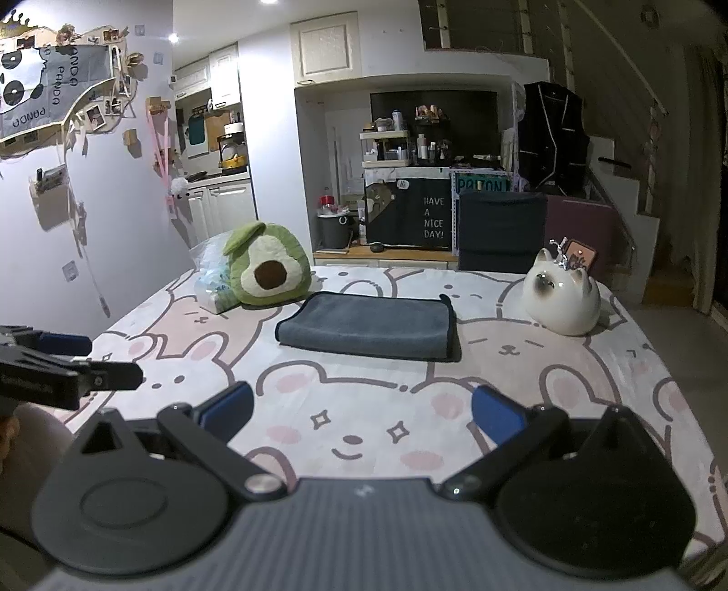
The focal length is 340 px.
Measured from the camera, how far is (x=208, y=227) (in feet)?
8.704

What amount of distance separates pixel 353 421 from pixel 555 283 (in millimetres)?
414

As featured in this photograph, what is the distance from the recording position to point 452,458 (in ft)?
1.155

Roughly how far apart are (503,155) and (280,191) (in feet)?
5.416

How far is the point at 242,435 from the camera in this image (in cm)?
40.0

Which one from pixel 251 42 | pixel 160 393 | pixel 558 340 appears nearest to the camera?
pixel 160 393

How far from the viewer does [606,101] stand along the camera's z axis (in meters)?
1.447

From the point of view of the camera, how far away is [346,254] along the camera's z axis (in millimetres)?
2462

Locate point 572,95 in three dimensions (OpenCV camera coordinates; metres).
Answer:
(1.266, -1.301, 1.462)

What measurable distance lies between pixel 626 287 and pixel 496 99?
1687 mm

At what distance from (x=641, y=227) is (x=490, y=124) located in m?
1.338

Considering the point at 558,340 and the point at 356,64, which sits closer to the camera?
the point at 558,340

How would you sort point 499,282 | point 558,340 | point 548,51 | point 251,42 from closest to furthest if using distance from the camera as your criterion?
point 558,340 → point 499,282 → point 548,51 → point 251,42

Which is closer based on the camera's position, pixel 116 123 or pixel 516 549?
pixel 516 549

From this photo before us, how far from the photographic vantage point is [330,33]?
1.652 m

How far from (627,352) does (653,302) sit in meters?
2.336

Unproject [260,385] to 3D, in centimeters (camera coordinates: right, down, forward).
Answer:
(-15.9, 11.7, 49.1)

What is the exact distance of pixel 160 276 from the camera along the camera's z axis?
1.183 metres

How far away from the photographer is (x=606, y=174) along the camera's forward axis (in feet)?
5.439

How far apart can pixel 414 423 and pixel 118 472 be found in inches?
15.43

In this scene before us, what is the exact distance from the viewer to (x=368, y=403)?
1.462 ft

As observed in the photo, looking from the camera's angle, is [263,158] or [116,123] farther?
[263,158]

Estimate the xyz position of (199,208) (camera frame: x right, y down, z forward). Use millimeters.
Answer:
(-1411, -856, 2572)
